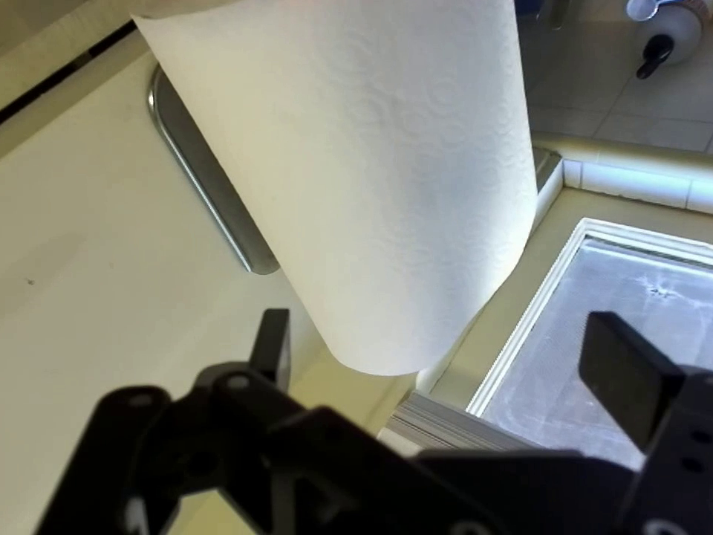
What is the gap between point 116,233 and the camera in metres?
0.320

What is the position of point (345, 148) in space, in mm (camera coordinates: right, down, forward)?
(-6, -59, 270)

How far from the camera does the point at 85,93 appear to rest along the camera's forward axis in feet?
0.950

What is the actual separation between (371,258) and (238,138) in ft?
0.347

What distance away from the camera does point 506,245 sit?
0.408 metres

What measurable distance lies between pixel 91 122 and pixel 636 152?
0.537 m

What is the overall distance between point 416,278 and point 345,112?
0.411ft

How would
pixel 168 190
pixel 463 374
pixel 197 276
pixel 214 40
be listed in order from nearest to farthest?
pixel 214 40 < pixel 168 190 < pixel 197 276 < pixel 463 374

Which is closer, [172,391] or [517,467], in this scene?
[517,467]

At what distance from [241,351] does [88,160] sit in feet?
0.630

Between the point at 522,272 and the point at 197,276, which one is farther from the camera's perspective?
the point at 522,272

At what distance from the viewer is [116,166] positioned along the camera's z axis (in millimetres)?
310

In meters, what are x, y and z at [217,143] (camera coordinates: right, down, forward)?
(-0.074, -0.066, 0.284)

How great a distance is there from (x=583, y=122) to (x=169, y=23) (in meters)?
0.539

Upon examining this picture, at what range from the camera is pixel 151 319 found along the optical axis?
0.355 meters

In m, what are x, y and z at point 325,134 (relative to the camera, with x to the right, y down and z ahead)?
(-0.015, -0.064, 0.262)

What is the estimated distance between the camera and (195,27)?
8.89 inches

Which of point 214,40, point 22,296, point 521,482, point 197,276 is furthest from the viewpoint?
point 197,276

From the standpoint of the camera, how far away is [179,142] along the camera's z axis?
0.333 m

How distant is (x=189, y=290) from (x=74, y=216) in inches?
3.84

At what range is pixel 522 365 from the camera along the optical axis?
0.573m

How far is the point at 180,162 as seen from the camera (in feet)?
1.112

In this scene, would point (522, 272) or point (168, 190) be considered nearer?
point (168, 190)
